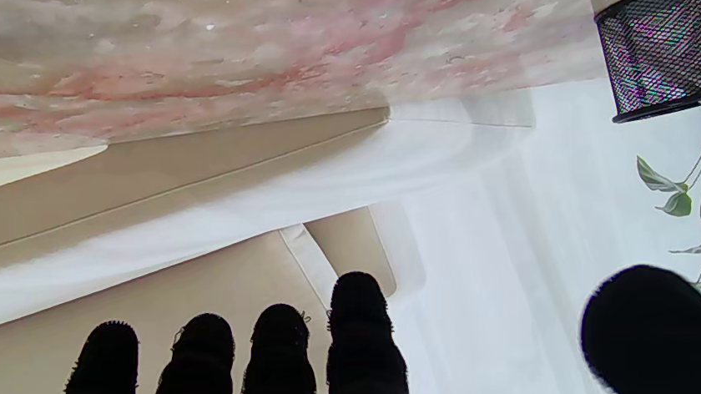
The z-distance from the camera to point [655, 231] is 88.1 cm.
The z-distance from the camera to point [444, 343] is 61.2 cm.
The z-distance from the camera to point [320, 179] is 58.1 cm.
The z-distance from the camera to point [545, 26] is 44.6 cm.
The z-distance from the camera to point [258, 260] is 52.2 cm.
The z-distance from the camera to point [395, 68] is 46.2 cm.
